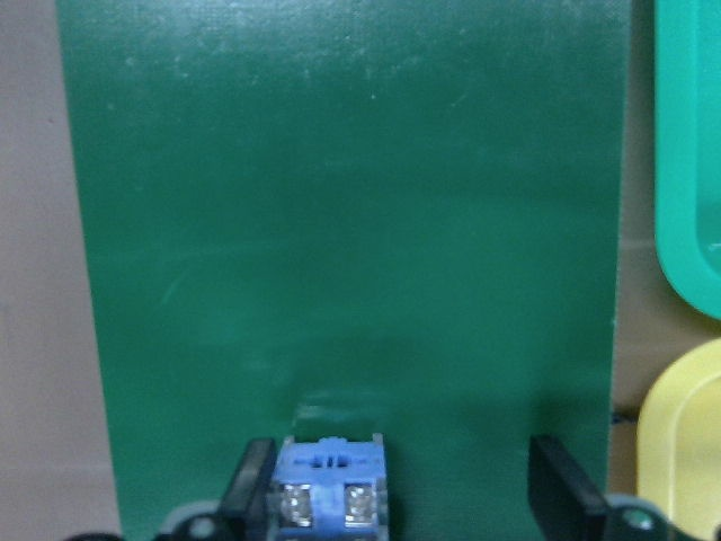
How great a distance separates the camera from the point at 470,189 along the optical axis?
140mm

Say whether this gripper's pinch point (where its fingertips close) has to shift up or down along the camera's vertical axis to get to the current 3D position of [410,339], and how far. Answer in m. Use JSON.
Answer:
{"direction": "up", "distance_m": 0.040}

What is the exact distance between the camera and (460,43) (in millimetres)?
133

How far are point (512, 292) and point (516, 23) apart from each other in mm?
71

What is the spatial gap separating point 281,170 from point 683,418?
0.199 m

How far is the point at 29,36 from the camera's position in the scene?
205 mm

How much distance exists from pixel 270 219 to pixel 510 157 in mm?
66

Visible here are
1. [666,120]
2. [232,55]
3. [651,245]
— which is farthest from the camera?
[651,245]

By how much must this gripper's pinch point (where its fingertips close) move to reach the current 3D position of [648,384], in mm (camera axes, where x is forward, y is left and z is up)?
(60, -108, 10)

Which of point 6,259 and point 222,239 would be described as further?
point 6,259

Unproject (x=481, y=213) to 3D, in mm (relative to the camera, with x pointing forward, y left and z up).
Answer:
(141, -31, 14)

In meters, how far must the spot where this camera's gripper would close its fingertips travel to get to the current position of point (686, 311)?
0.139

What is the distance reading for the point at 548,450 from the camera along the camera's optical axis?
136mm

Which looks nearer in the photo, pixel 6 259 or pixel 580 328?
pixel 580 328

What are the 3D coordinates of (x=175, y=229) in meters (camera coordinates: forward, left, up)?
(0.143, 0.053, 0.010)

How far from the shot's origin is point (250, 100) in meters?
0.136

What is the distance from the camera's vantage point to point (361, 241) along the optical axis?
142 millimetres

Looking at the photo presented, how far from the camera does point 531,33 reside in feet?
0.439

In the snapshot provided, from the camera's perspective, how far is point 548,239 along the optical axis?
5.60 inches

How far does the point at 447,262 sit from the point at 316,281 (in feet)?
0.120

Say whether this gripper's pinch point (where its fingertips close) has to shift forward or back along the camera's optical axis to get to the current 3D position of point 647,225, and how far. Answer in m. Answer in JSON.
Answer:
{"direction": "forward", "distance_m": 0.048}

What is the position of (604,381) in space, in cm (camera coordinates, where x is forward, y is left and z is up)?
(14.8, -6.7, -3.3)

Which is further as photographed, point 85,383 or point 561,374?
point 85,383

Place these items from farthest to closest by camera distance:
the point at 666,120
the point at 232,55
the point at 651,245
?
the point at 651,245 > the point at 666,120 > the point at 232,55

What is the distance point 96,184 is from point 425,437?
11.7cm

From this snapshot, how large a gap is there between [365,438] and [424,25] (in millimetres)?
114

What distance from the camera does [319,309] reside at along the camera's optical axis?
14.5 cm
